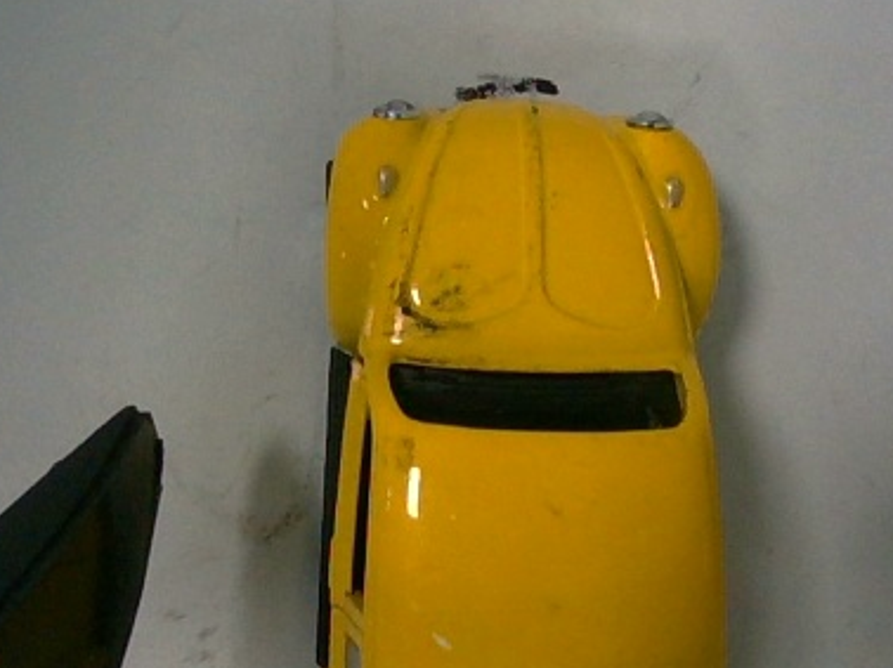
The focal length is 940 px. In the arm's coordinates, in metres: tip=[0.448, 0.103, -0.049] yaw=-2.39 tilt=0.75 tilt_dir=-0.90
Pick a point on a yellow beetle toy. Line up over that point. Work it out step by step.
Yellow beetle toy: pixel (525, 336)
Where the gripper would land: (492, 415)
Gap right in the image: about 0.002 m
Gap up in the image: about 0.008 m
Image right, in the arm's axes = (cos(yaw), sin(yaw)) = (cos(-2.39), sin(-2.39)) = (-0.731, -0.683)
Image up, in the arm's axes = (-sin(yaw), cos(yaw)) = (0.683, -0.731)
Move = gap right * image right + gap up * image up = 0.002 * (-0.731, -0.683) + 0.008 * (0.683, -0.731) = (0.004, -0.007) m
New position = tip + move = (0.448, 0.103) + (0.004, -0.007) = (0.452, 0.096) m
Length of the move = sqrt(0.004^2 + (-0.007)^2) = 0.008 m
Lined up before the move (within 0.02 m)? 0.008 < 0.02, so yes
